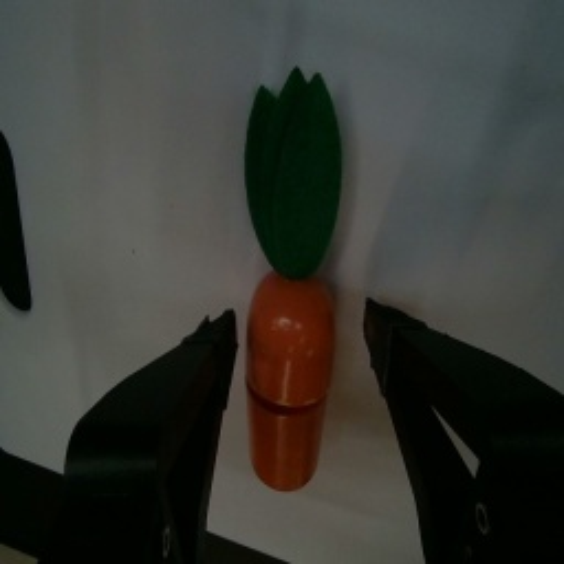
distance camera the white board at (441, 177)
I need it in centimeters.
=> 13.6 centimetres
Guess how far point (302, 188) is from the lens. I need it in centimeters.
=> 13.0 centimetres
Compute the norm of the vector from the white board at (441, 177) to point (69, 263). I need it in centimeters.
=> 18.8 centimetres
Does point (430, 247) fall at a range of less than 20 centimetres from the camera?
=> yes
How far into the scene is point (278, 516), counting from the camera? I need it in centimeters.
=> 21.5 centimetres
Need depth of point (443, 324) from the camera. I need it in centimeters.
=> 15.4 centimetres
